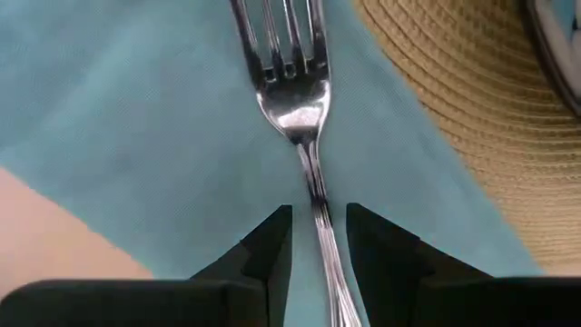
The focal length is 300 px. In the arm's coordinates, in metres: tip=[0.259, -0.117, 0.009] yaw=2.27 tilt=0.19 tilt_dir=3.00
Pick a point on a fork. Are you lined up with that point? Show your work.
Fork: at (295, 101)
Where the gripper would land: (320, 218)
Offset right in the picture ≈ -0.009 m
Offset up in the picture ≈ 0.043 m
Picture right, in the arm's axes = (cos(yaw), sin(yaw)) = (cos(2.27), sin(2.27)) = (-0.644, 0.765)
Picture up, in the arm's axes = (-sin(yaw), cos(yaw)) = (-0.765, -0.644)
Move = offset right × picture right + offset up × picture up = -0.009 × (-0.644, 0.765) + 0.043 × (-0.765, -0.644) = (-0.027, -0.035) m
Target = tip + move = (0.259, -0.117) + (-0.027, -0.035) = (0.232, -0.152) m
Length of the move = √((-0.027)² + (-0.035)²) = 0.044 m
Lined up (within 0.02 m)? 0.044 ≥ 0.02, so no
